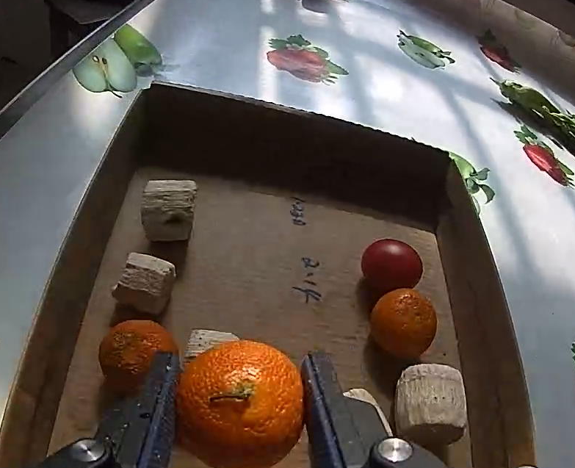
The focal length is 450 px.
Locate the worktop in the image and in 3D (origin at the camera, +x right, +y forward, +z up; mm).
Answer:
[457,106], at (173, 419, 127)

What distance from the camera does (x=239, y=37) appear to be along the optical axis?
1.299ft

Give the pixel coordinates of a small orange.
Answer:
(403,322)

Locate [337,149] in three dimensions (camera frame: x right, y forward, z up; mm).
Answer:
(32, 279, 53)

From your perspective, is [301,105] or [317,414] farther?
[301,105]

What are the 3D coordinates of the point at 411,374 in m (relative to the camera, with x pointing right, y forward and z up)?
(0.055, 0.185, -0.060)

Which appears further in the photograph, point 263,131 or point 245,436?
point 263,131

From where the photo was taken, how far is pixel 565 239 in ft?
1.080

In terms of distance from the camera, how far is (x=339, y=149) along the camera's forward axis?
27.9 centimetres

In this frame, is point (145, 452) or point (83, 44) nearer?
point (145, 452)

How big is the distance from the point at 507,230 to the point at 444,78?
222 mm

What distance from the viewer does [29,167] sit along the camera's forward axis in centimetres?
21.2

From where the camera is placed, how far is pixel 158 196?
204 millimetres

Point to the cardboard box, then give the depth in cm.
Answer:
(479, 265), 23.7 cm

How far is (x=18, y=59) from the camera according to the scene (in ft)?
4.655

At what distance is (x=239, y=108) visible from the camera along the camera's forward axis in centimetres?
26.0

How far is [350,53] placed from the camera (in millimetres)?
428

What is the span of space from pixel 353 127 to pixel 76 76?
0.181m

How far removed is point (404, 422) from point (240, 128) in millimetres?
188

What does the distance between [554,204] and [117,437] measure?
397 millimetres

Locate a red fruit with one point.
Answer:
(392, 263)
